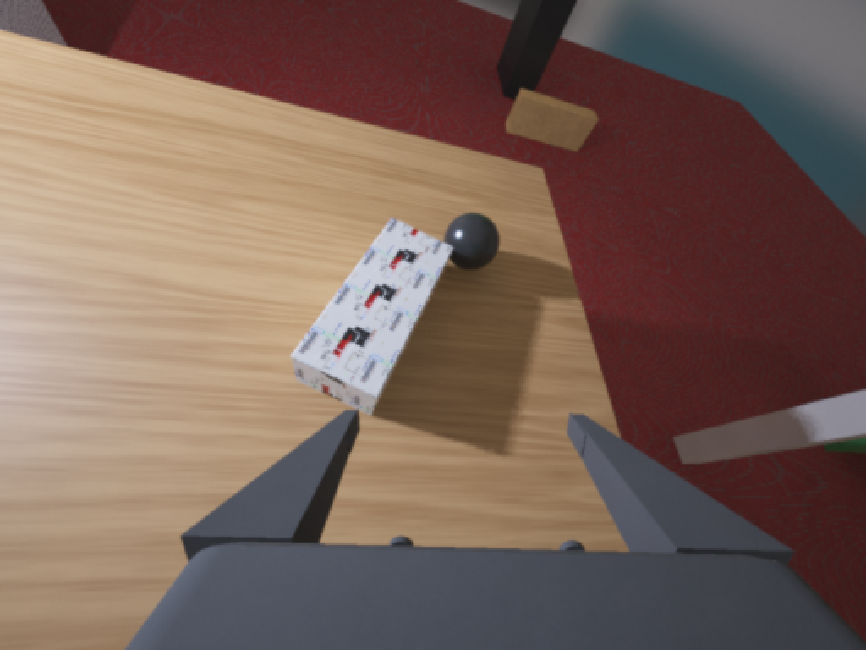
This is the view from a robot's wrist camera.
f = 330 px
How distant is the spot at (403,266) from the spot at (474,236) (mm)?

around 93 millimeters

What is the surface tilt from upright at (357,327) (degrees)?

around 90°

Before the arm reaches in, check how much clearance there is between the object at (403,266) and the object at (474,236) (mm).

around 12 millimeters

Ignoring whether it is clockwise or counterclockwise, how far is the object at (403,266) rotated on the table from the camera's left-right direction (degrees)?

around 69°

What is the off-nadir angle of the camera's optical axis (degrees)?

around 34°

